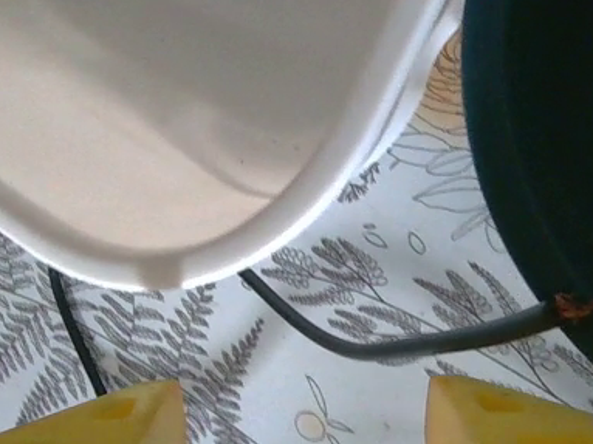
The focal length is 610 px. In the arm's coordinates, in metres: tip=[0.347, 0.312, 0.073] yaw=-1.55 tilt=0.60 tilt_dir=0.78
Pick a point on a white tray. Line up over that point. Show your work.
White tray: at (137, 27)
Going straight down, the gripper lands at: (406, 318)
Error right in the picture ≈ -0.075 m
Error up in the picture ≈ 0.078 m
Picture right, in the arm's axes = (cos(yaw), sin(yaw)) = (cos(-1.55), sin(-1.55)) = (0.021, -1.000)
Picture up, in the arm's axes = (-sin(yaw), cos(yaw)) = (1.000, 0.021)
Move = error right × picture right + error up × picture up = -0.075 × (0.021, -1.000) + 0.078 × (1.000, 0.021) = (0.076, 0.077) m
New position = tip + move = (0.347, 0.312) + (0.076, 0.077) = (0.423, 0.389) m
Length of the move = √(0.076² + 0.077²) = 0.108 m
Lined up before the move (within 0.02 m)? 0.108 ≥ 0.02, so no
